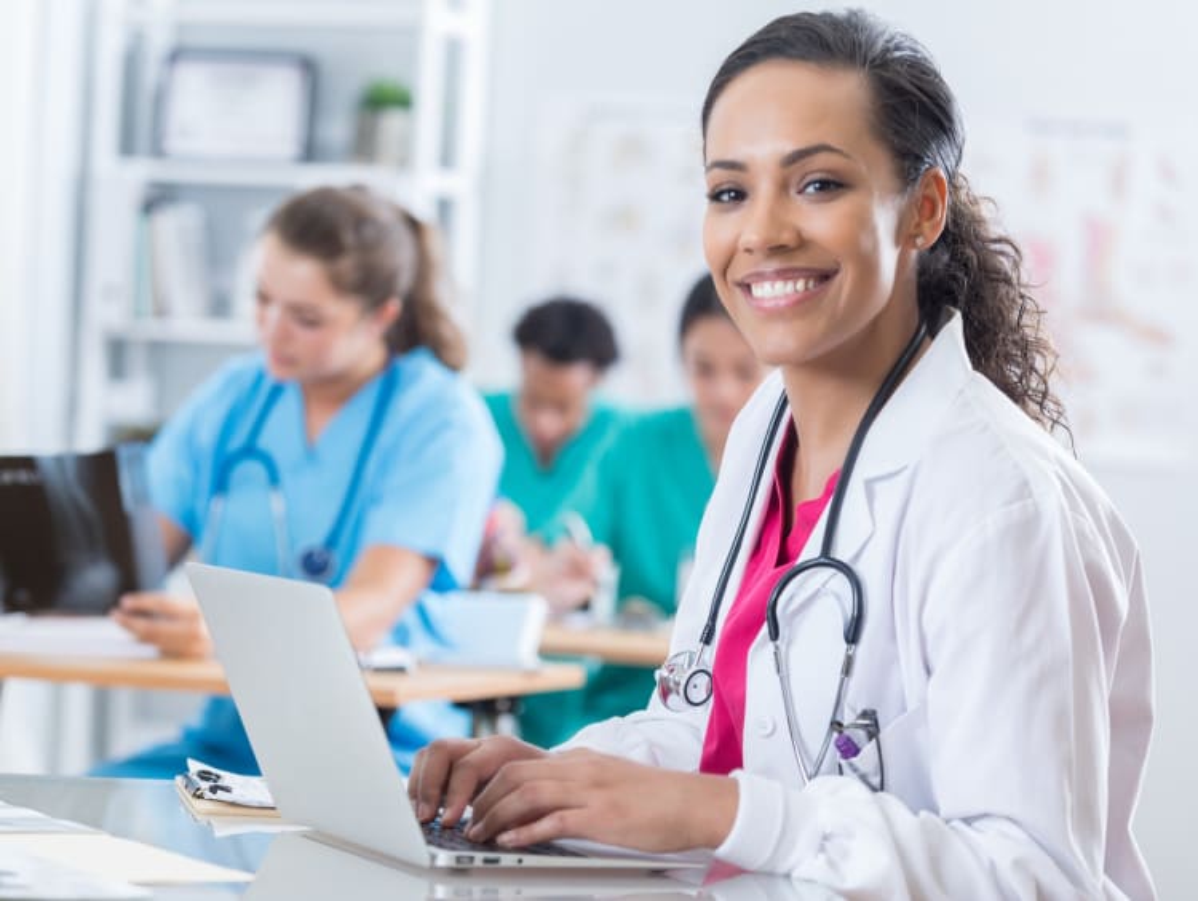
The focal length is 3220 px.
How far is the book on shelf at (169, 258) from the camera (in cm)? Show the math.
Edge pixels: (173, 200), (172, 318)
Physical size: about 23.3 cm
Apparent size = sqrt((173 - 172)^2 + (318 - 200)^2) = 118 px
Depth = focal length * physical size / apparent size = 3220 * 23.3 / 118 = 635.8 cm
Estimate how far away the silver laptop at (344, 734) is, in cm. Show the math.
Edge pixels: (186, 563), (615, 868)
Physical size: about 37.7 cm
Apparent size = sqrt((615 - 186)^2 + (868 - 563)^2) = 526 px
Depth = focal length * physical size / apparent size = 3220 * 37.7 / 526 = 230.8 cm
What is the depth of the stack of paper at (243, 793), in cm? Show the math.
Edge pixels: (177, 793), (305, 827)
Physical size: about 10.3 cm
Apparent size = sqrt((305 - 177)^2 + (827 - 793)^2) = 132 px
Depth = focal length * physical size / apparent size = 3220 * 10.3 / 132 = 251.3 cm
